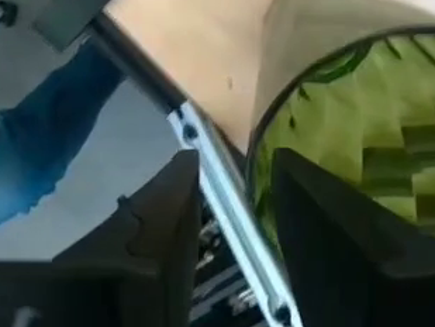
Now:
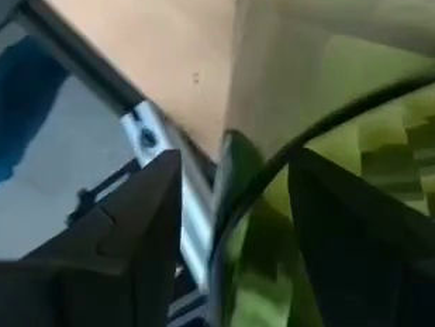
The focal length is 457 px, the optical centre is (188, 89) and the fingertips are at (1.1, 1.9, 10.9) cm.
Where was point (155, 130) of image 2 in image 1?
[196, 125]
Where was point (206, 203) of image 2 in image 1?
[243, 194]
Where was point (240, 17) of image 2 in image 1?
[266, 32]
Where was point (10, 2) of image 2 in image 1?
[85, 18]
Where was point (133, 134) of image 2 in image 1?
[177, 129]
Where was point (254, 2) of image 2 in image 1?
[277, 19]
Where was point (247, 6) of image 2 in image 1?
[271, 23]
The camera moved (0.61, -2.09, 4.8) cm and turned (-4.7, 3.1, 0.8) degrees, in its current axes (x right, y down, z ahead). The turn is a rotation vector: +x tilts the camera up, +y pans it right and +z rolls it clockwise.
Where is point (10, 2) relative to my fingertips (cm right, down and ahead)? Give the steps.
Match in image 1: (85, 18)
Lens distortion: small
With the camera's turn undone = (85, 18) rotated by (4.7, -3.1, -0.8) degrees = (55, -21)
Shift in x = 55 - 10 = 45 px
Pixels from centre = 55 - 188 = -133 px
Depth = (focal length * move right - pixels from centre * move ahead) / shift = (457 * 0.61 - (-133) * 4.8) / 45 = (278.77 - (-638.4)) / 45 = 917.17 / 45 = 20.4 cm
Right of the camera = (x - centre x) * depth / focal length = (10 - 188) * 20.4 / 457 = -7.9 cm
Down from the camera = (y - centre y) * depth / focal length = (2 - 89) * 20.4 / 457 = -3.9 cm
From the fingertips = (right, down, depth) - fingertips = (-7.9, -3.9, 20.4) - (1.1, 1.9, 10.9) = (-9.0, -5.8, 9.5) cm
Would the fingertips close on that exact spot? no
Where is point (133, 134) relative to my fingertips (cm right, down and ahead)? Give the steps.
Match in image 1: (177, 129)
Lens distortion: small
With the camera's turn undone = (177, 129) rotated by (4.7, -3.1, -0.8) degrees = (153, 92)
Shift in y = 92 - 134 = -42 px
Pixels from centre = 92 - 89 = 3 px
Depth = (focal length * move down - pixels from centre * move ahead) / shift = (457 * (-2.09) - 3 * 4.8) / (-42) = (-955.13 - 14.4) / (-42) = -969.53 / (-42) = 23.1 cm
Right of the camera = (x - centre x) * depth / focal length = (133 - 188) * 23.1 / 457 = -2.8 cm
Down from the camera = (y - centre y) * depth / focal length = (134 - 89) * 23.1 / 457 = 2.3 cm
From the fingertips = (right, down, depth) - fingertips = (-2.8, 2.3, 23.1) - (1.1, 1.9, 10.9) = (-3.9, 0.4, 12.2) cm
Would the fingertips close on that exact spot? no
